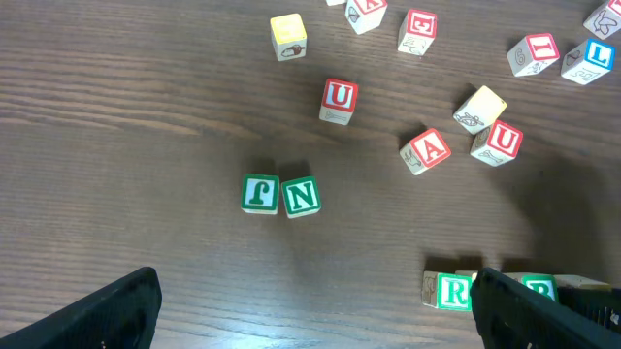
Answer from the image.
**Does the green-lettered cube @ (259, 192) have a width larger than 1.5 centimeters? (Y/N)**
Y

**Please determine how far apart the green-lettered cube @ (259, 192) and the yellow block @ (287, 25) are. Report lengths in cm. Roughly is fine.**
~17 centimeters

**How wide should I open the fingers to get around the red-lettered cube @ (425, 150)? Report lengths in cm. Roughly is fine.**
~4 centimeters

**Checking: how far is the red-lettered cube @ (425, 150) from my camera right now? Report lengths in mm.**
~286 millimeters

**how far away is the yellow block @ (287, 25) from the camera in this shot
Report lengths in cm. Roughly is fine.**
~31 centimeters

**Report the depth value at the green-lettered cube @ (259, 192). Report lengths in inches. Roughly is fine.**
~11 inches

